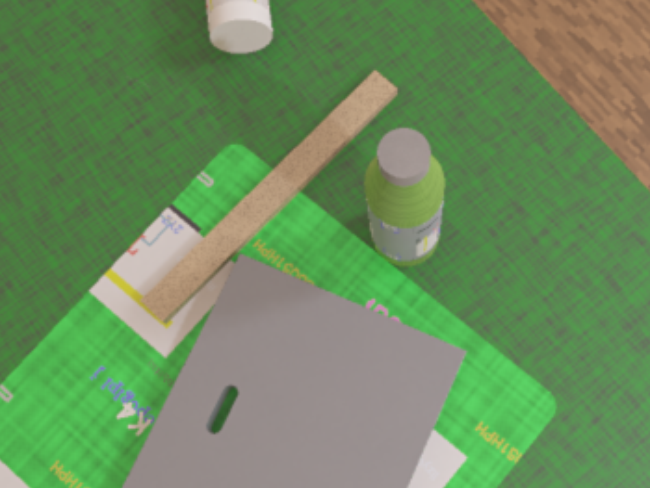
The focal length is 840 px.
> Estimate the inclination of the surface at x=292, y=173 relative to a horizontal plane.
1 degree.
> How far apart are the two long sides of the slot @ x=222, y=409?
11mm.
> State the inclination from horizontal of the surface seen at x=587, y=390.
0 degrees.
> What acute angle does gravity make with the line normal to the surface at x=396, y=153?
0 degrees.
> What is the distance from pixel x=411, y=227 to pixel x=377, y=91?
159mm.
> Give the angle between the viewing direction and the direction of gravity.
18 degrees.
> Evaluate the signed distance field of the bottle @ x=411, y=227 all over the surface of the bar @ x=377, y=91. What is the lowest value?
56mm.
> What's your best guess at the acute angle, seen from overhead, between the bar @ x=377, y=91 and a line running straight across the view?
46 degrees.
